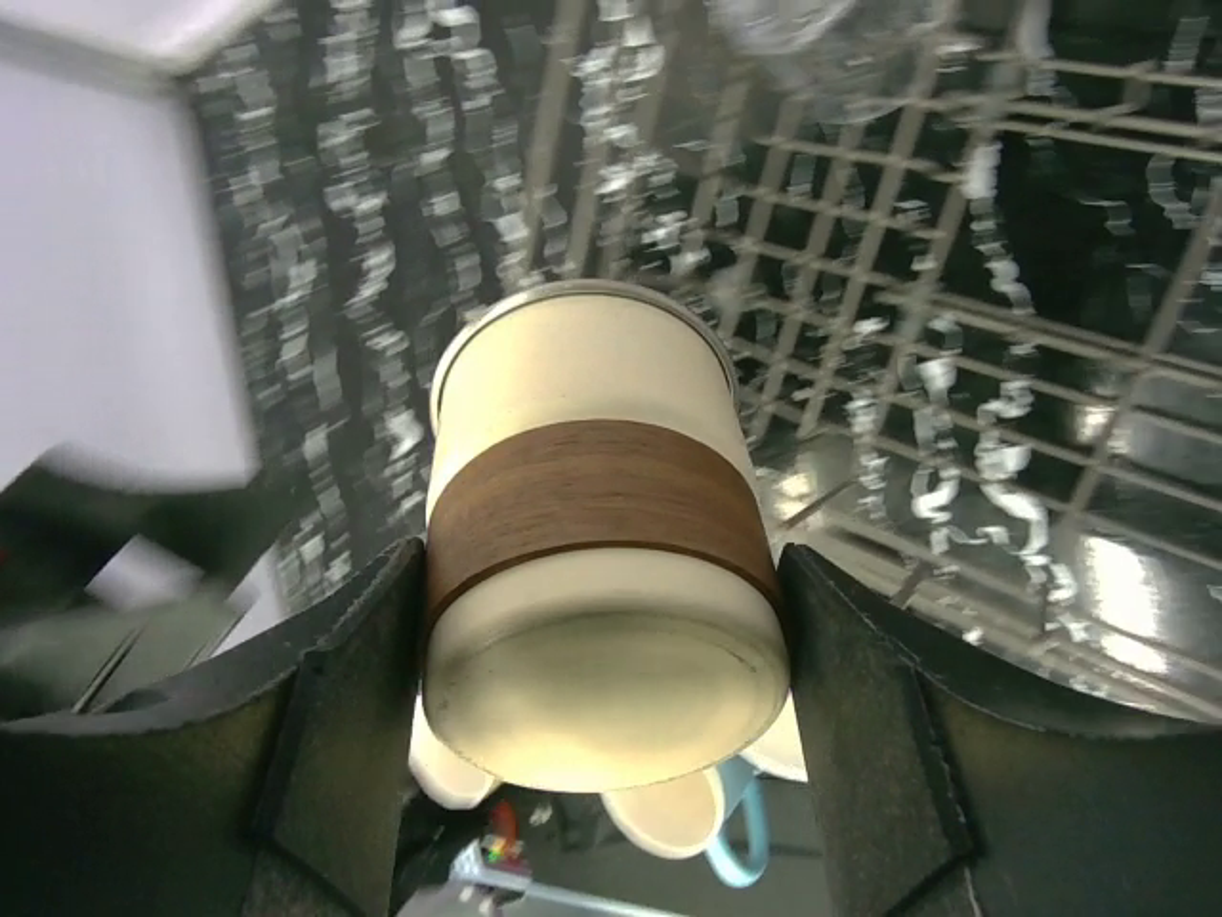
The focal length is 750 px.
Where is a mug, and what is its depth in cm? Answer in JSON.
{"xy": [673, 820], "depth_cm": 45.8}
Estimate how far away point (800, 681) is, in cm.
13.6
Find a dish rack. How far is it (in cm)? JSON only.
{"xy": [957, 285], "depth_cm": 41.9}
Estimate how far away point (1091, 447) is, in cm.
39.4
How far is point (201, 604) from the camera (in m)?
0.250
